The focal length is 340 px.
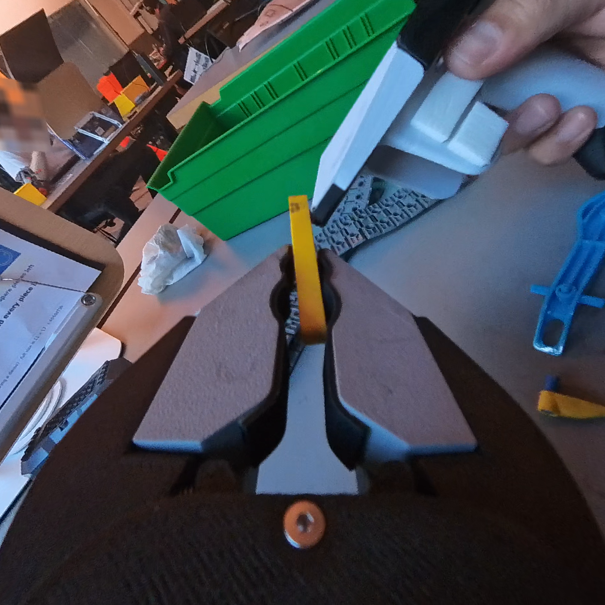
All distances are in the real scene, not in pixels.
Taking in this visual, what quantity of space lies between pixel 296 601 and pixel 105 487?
0.036m

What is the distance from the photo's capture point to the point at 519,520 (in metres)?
0.055

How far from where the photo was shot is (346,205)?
296 mm

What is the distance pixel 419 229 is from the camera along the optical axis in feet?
0.806

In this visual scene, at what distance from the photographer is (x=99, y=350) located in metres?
0.420

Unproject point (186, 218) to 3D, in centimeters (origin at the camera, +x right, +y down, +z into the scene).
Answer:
(-18.3, -13.7, 54.3)

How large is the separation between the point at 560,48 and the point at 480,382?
0.522ft

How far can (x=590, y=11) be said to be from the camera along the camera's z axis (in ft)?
0.386

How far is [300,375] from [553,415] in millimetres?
138

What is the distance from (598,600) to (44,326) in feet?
1.261

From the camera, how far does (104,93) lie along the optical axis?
14.846 ft

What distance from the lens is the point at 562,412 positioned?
0.456 ft

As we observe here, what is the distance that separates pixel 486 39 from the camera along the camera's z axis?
0.377 ft

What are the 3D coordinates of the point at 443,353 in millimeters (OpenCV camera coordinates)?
(35, 12, 84)

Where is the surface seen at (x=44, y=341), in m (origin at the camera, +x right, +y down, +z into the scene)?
(-0.229, 0.032, 0.315)

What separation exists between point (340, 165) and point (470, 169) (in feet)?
0.173

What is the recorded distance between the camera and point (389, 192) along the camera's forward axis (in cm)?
28.8
